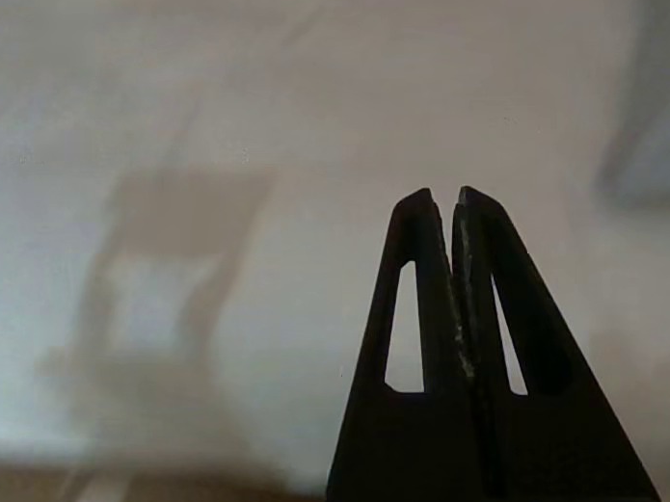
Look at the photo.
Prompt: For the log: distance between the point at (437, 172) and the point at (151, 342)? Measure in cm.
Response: 26.7 cm.

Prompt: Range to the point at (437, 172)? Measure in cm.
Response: 51.6 cm.

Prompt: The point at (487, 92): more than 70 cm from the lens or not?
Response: No.

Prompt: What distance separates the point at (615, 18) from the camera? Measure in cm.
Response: 60.2 cm.

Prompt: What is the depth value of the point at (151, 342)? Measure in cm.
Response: 51.0 cm.

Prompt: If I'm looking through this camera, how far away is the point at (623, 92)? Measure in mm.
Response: 536 mm.

